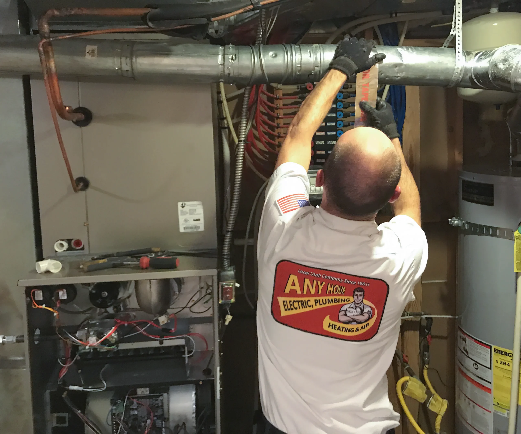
From where this photo was taken, how far away is the screwdriver with red handle seen at column 131, row 261?
A. 1.42 metres
B. 1.98 metres

A.

Quick one: depth of the point at column 126, row 170?
A. 0.18 metres
B. 0.74 metres
C. 1.48 metres
D. 0.37 metres

C.

What is the distance between the camera and the point at column 473, row 132?
A. 3.65 metres
B. 1.88 metres

B.

Hey, which is nearer the camera, the point at column 122, row 370 or the point at column 342, row 268?
A. the point at column 342, row 268
B. the point at column 122, row 370

A.

